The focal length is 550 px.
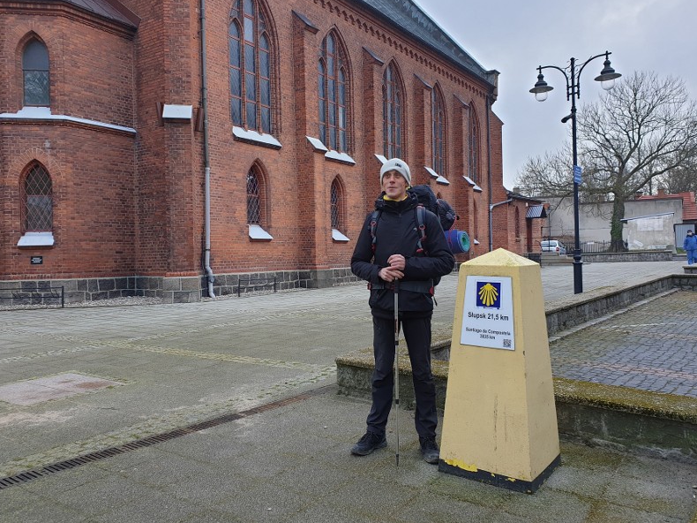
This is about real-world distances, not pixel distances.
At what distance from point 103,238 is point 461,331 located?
15266mm

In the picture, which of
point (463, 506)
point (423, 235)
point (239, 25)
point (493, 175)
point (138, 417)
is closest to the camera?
point (463, 506)

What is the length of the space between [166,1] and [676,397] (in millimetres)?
16872

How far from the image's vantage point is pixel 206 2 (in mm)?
16842

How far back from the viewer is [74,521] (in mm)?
2924

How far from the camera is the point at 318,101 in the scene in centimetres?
2200

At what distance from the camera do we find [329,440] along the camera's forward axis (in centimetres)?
409

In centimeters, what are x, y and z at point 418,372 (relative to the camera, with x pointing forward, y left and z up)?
(382, -49, -77)

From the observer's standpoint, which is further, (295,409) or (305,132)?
(305,132)

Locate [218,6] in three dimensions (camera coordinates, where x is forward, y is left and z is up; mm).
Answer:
(17326, 4111, 8040)

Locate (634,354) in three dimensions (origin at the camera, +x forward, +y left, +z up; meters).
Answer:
(7.39, -3.83, -1.25)

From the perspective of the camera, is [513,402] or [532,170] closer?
[513,402]

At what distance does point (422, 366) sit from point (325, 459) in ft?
2.98

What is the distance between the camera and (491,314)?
327 cm

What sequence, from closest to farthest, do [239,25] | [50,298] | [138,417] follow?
[138,417], [50,298], [239,25]

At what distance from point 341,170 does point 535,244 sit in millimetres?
25763

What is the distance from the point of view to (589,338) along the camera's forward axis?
8718mm

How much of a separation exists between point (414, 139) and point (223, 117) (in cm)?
1399

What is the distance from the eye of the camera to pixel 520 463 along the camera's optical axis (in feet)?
10.3

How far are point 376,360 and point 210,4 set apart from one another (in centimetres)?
1631

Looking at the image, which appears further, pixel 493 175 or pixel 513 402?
pixel 493 175

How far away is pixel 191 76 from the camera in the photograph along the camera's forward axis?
16344 millimetres

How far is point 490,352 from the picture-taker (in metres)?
3.27
